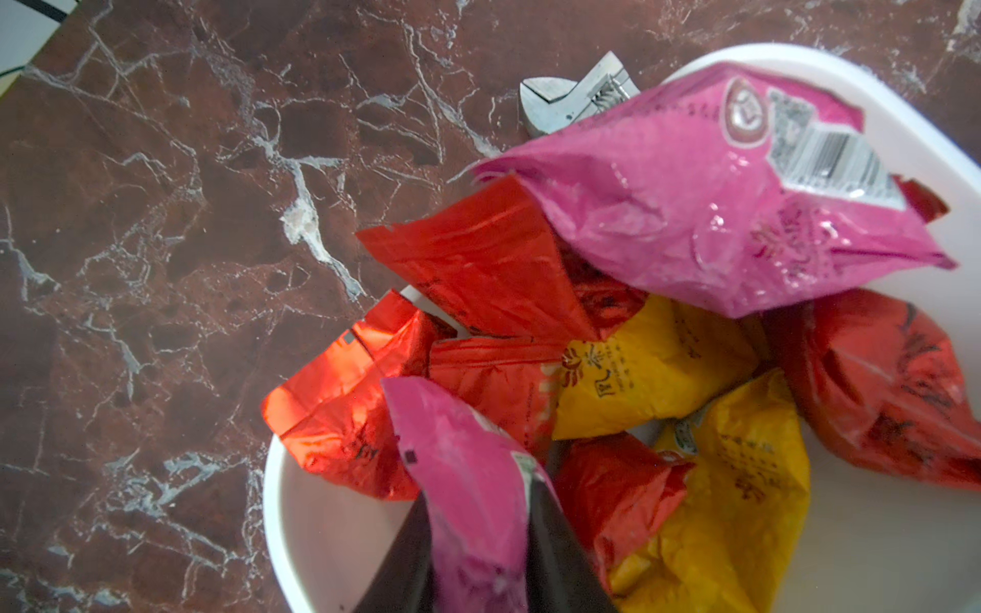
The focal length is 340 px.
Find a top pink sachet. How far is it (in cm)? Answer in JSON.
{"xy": [723, 192], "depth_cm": 8.0}
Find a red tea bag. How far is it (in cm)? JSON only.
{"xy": [325, 411], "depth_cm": 10.3}
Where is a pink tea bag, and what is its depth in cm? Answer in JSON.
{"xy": [475, 473], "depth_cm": 7.6}
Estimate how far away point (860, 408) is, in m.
0.10
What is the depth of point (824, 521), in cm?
12.8
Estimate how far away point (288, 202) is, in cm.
19.6
